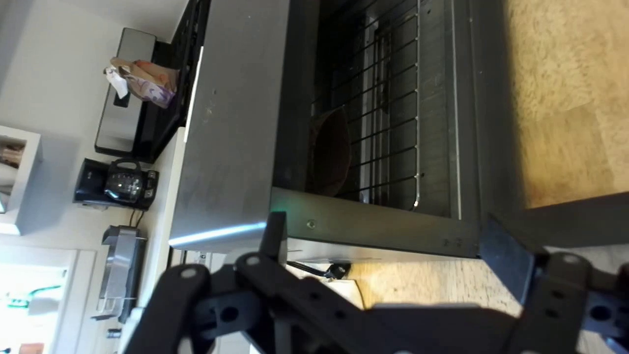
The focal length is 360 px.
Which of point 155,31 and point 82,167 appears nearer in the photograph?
point 82,167

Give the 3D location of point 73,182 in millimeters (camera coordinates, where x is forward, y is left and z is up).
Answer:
(1756, 1184, -15)

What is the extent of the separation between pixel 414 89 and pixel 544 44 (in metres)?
0.119

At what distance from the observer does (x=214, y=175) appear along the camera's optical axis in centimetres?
28.7

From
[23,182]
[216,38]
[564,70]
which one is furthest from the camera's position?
[23,182]

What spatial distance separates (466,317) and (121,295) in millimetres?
1702

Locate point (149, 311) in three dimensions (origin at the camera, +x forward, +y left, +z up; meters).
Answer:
(0.091, 0.042, -0.033)

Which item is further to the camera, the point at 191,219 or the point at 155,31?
the point at 155,31

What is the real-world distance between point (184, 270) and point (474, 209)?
9.63 inches

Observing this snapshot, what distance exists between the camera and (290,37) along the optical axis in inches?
9.37

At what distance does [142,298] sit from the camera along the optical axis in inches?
57.02

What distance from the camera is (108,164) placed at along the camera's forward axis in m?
1.683

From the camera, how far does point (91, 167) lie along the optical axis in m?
1.630

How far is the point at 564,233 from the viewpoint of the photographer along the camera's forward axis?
225 millimetres

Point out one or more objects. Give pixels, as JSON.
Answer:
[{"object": "wire rack", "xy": [383, 108]}]

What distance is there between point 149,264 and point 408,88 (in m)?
1.424

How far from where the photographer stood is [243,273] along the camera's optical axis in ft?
0.357

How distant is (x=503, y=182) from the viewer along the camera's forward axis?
292 mm
